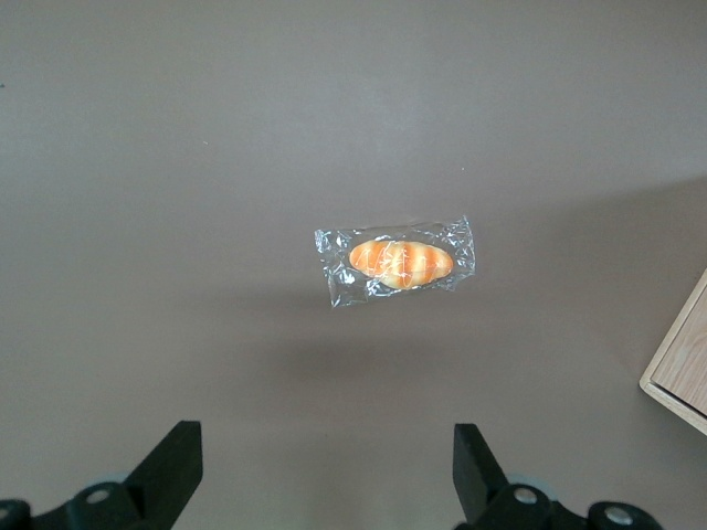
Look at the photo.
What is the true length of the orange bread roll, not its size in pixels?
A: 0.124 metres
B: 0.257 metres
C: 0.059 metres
A
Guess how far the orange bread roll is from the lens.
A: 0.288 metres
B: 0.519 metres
B
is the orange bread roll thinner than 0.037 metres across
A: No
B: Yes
A
